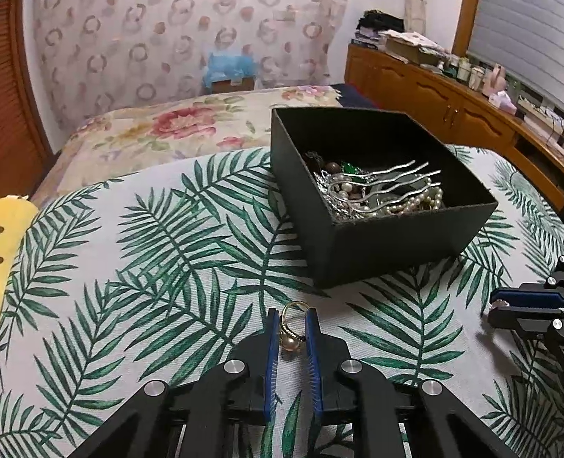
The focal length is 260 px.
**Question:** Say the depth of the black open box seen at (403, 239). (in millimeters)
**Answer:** Looks like 127 mm.

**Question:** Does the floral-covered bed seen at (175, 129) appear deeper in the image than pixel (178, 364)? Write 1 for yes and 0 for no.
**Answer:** 1

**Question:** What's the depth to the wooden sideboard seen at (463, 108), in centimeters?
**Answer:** About 104 cm.

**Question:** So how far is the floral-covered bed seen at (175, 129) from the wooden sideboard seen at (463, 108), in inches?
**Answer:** My estimate is 55 in.

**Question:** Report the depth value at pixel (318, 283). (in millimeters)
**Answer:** Roughly 143 mm.

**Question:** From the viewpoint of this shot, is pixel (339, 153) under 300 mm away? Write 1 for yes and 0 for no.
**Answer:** 1

